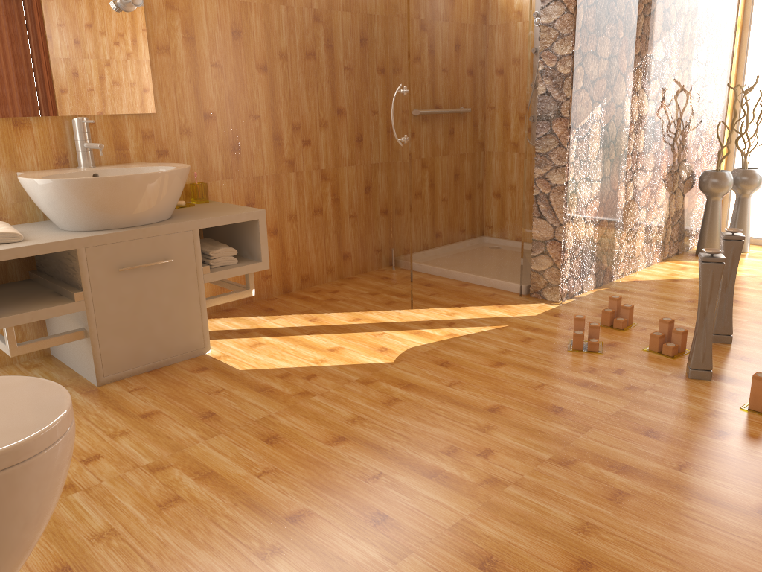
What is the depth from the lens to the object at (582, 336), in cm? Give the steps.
Opposite edges: (584, 315), (584, 352)
True size across the view ≈ 15.2 cm
Apparent size = 352 - 315 = 37 px
Focal length ≈ 660 px
Depth = focal length * true size / apparent size = 660 * 15.2 / 37 = 271.1 cm
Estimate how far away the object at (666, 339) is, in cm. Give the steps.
Opposite edges: (645, 349), (686, 349)
True size across the view ≈ 16.7 cm
Apparent size = 686 - 645 = 41 px
Depth = focal length * true size / apparent size = 660 * 16.7 / 41 = 268.8 cm
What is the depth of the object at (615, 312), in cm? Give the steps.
Opposite edges: (619, 295), (619, 329)
True size across the view ≈ 15.6 cm
Apparent size = 329 - 295 = 34 px
Depth = focal length * true size / apparent size = 660 * 15.6 / 34 = 302.8 cm
